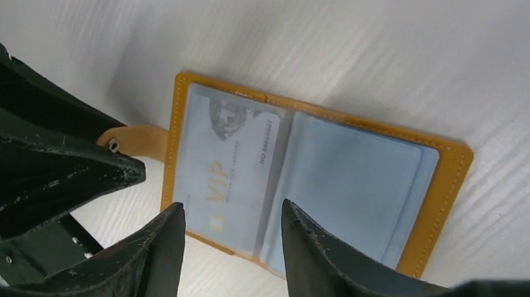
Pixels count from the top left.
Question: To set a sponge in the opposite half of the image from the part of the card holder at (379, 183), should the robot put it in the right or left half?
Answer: left

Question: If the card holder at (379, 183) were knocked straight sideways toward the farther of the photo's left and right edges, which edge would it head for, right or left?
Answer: left

